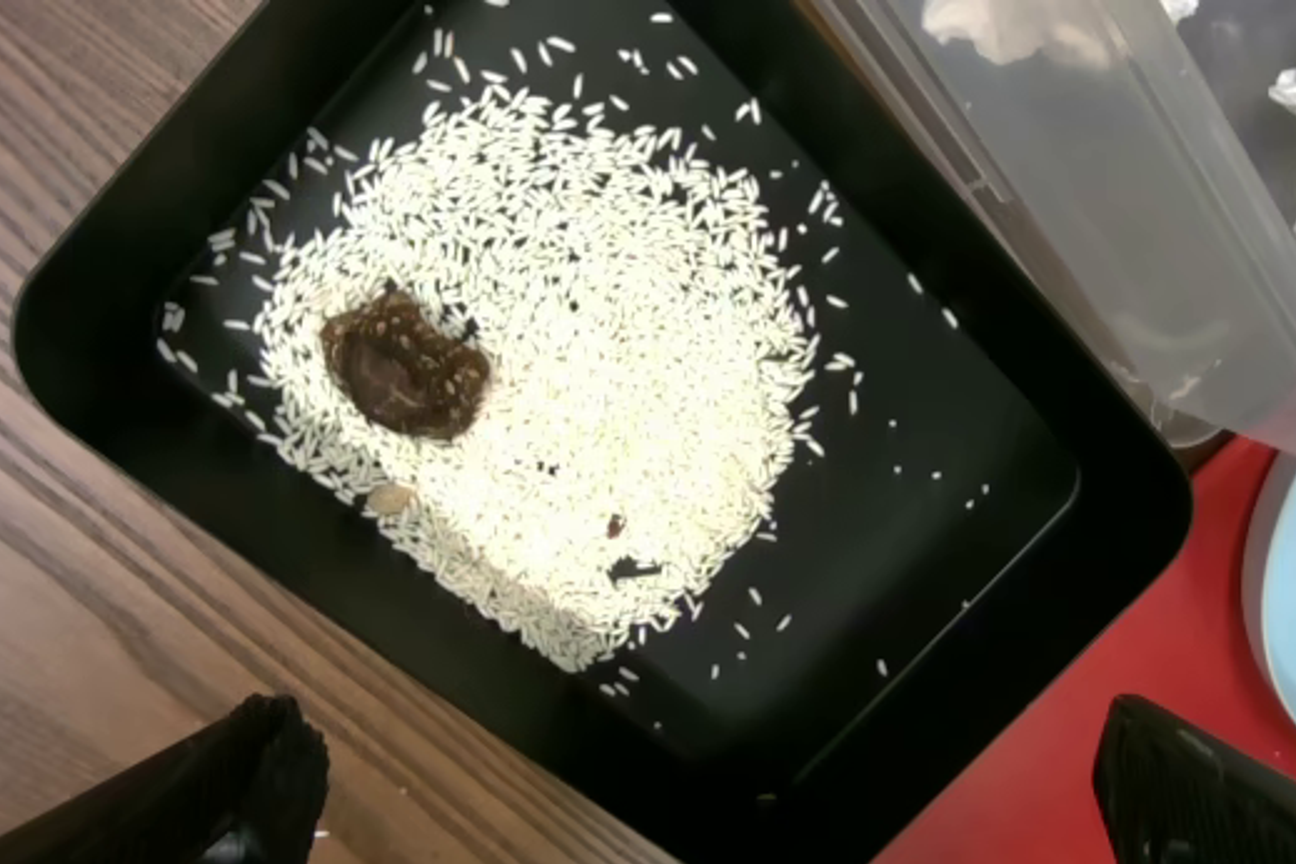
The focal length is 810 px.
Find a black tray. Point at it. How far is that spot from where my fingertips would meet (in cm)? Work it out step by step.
Where the fingertips would meet: pixel (703, 739), depth ≈ 9.5 cm
Black tray: pixel (800, 750), depth ≈ 28.2 cm
Forward = object depth - fingertip depth = 28.2 - 9.5 = 18.7 cm
Right of the fingertips ≈ 3.2 cm
Down from the fingertips ≈ 7.0 cm
Straight-line distance = √(forward² + right² + down²) = √(18.7² + 3.2² + 7.0²) = 20.2 cm
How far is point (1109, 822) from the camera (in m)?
0.09
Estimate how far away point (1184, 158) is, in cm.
14.9
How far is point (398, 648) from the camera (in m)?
0.21
